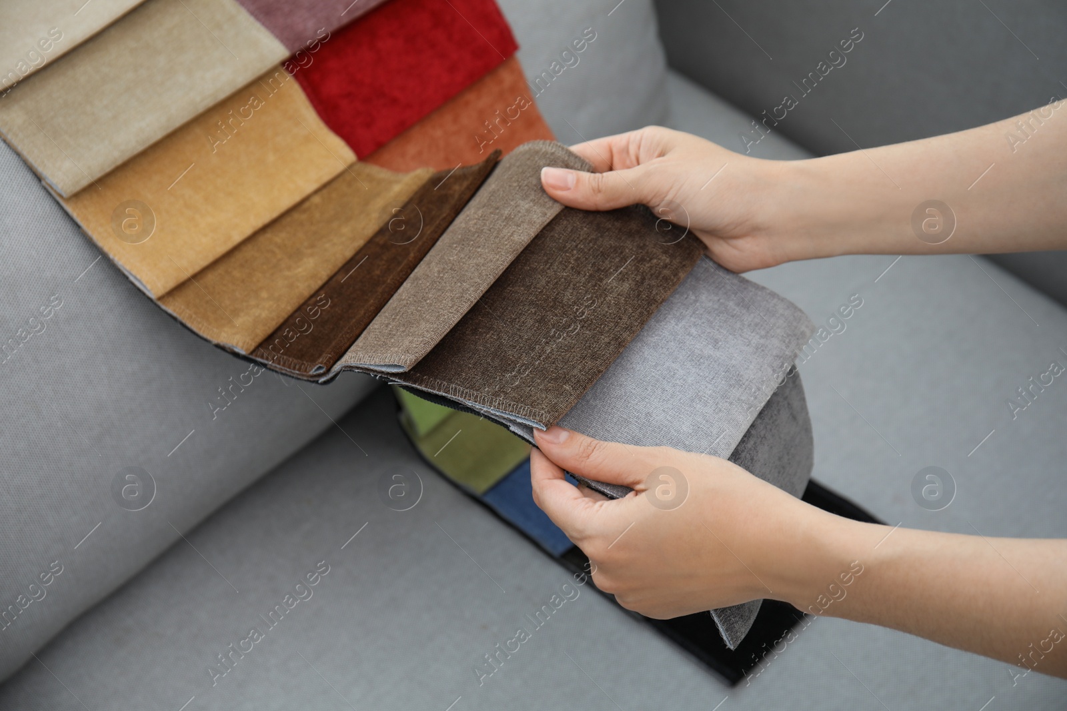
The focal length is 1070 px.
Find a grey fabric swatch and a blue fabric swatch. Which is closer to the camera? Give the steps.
Grey fabric swatch: at (464, 260), depth ≈ 62.1 cm
Blue fabric swatch: at (525, 510), depth ≈ 80.7 cm
Compare the depths: 62.1 < 80.7
Closer: grey fabric swatch
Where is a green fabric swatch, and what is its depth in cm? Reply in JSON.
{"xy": [461, 442], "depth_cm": 85.1}
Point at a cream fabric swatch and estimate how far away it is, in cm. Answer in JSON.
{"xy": [211, 182], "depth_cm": 67.6}
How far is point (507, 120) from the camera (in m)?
0.819
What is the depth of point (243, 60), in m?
0.676
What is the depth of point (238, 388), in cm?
74.7
